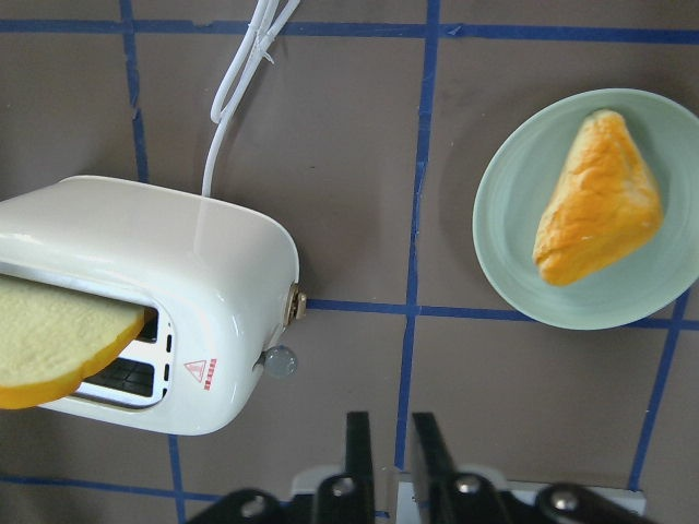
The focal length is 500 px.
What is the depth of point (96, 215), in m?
0.358
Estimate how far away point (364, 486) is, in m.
0.112
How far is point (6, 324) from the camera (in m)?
0.288
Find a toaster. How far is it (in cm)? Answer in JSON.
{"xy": [210, 264], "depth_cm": 33.2}
